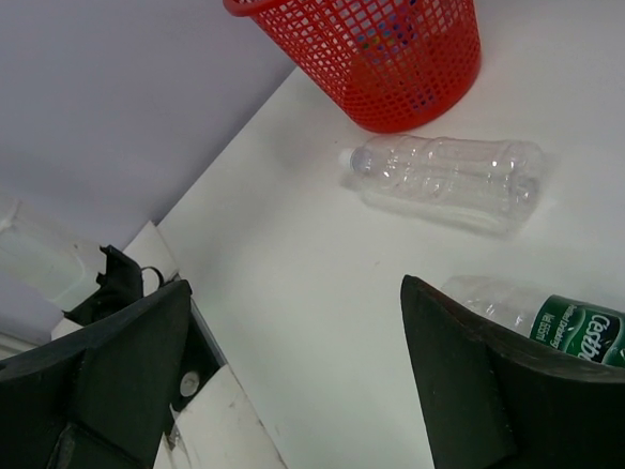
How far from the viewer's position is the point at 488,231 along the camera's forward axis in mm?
373

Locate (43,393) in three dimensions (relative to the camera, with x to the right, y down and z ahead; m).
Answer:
(-0.043, 0.025, 0.067)

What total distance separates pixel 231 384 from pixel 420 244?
246 millimetres

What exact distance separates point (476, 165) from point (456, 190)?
0.047 m

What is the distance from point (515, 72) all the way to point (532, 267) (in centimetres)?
23.6

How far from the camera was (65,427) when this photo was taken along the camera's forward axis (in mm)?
73

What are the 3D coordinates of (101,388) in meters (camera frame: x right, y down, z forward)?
(-0.043, 0.031, 0.085)

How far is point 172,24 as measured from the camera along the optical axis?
636mm

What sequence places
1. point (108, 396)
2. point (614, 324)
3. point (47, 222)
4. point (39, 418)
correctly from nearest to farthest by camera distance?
point (39, 418)
point (108, 396)
point (614, 324)
point (47, 222)

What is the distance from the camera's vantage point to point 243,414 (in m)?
0.421

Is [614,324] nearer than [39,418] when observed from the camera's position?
No

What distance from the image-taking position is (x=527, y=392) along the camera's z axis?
0.064 m

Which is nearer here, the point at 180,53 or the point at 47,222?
the point at 47,222

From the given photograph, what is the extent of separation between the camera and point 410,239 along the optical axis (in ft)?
1.367

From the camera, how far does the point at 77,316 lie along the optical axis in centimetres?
43.7

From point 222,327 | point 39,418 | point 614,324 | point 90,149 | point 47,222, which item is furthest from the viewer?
point 90,149

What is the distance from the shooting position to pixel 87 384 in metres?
0.080

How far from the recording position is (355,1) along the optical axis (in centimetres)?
35.2

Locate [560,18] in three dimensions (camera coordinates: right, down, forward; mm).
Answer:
(269, -234, 455)

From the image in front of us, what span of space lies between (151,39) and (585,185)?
0.605 meters

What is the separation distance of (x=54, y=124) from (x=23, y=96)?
0.051 metres

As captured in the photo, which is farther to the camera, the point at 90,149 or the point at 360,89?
the point at 90,149

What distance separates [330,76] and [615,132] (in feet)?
0.871
